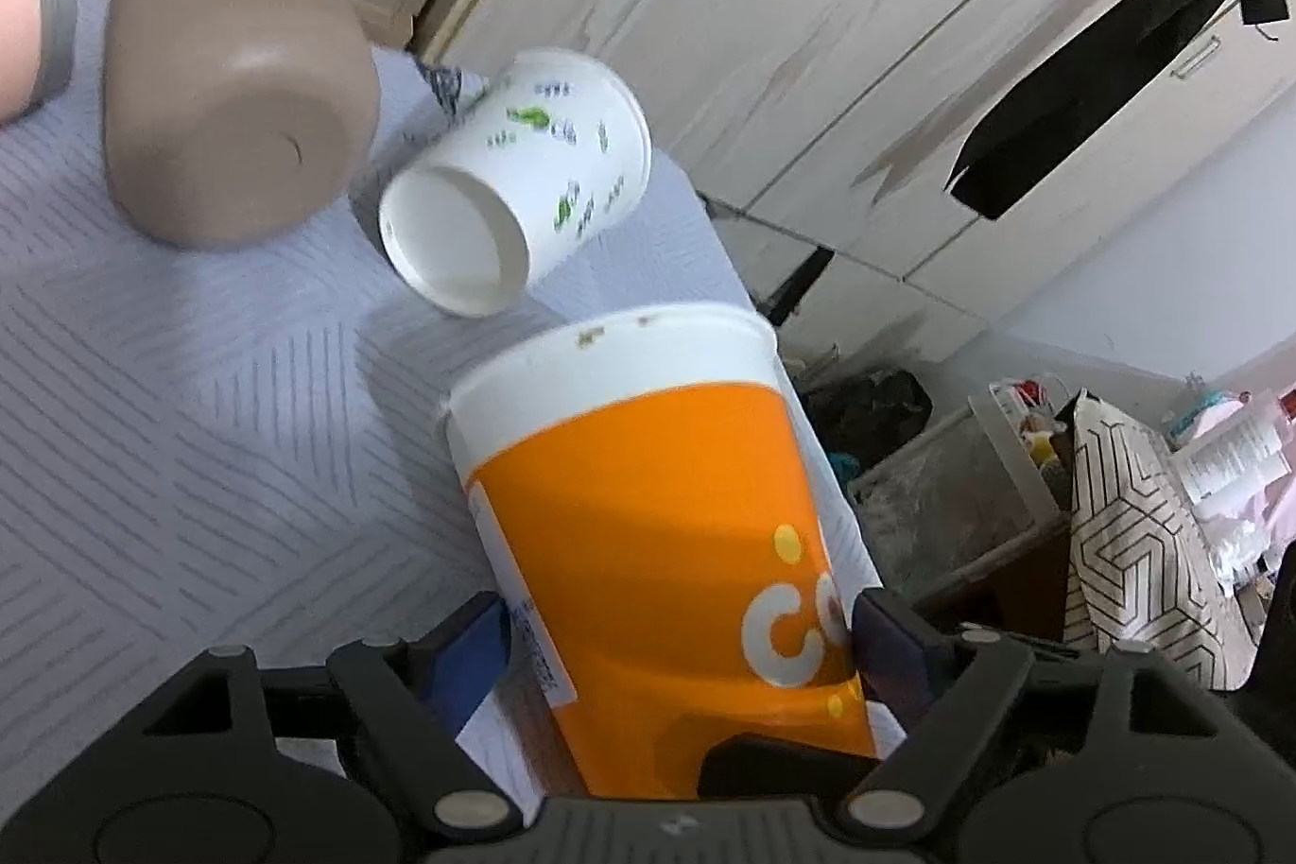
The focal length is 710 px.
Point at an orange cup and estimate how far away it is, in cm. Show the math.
Location: (626, 457)
Endpoints: (593, 320), (703, 755)
Span in the image = sqrt((703 - 593)^2 + (755 - 320)^2) = 449 px
True span ≈ 8.5 cm
Depth = focal length * true span / span in the image = 710 * 8.5 / 449 = 13.4 cm
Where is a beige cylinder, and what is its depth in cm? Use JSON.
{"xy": [242, 94], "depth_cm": 11.9}
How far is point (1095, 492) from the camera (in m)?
0.532
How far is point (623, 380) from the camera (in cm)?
12.9
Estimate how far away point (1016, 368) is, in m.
1.237
